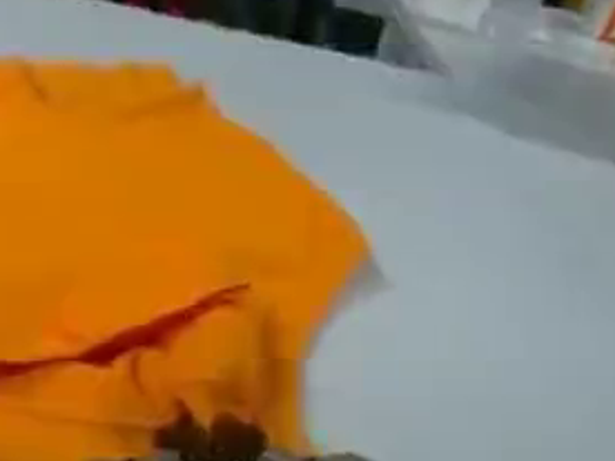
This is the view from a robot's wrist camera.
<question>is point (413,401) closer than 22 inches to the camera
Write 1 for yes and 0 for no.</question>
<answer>1</answer>
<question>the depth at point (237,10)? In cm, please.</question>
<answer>155.4 centimeters.</answer>
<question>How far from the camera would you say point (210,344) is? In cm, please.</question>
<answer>27.4 centimeters.</answer>
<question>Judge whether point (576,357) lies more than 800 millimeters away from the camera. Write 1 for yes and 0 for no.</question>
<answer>0</answer>
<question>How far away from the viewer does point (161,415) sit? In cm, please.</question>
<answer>24.1 centimeters.</answer>
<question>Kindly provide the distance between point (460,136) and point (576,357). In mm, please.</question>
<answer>274 millimeters.</answer>
